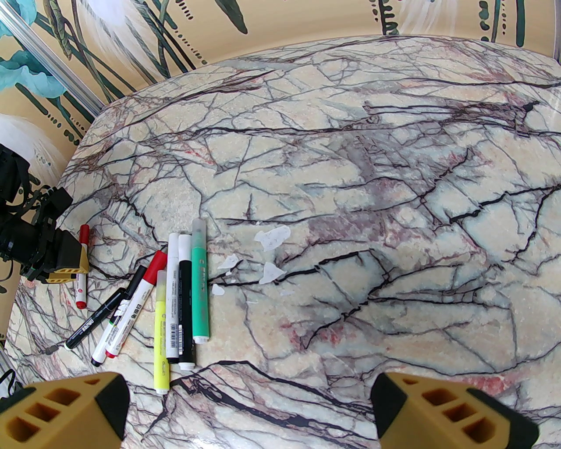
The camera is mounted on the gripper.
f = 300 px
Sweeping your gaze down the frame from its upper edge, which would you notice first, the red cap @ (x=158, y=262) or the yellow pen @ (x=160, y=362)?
the red cap
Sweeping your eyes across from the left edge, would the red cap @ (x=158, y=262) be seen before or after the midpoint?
before
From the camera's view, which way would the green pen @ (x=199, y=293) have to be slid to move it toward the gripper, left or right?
right
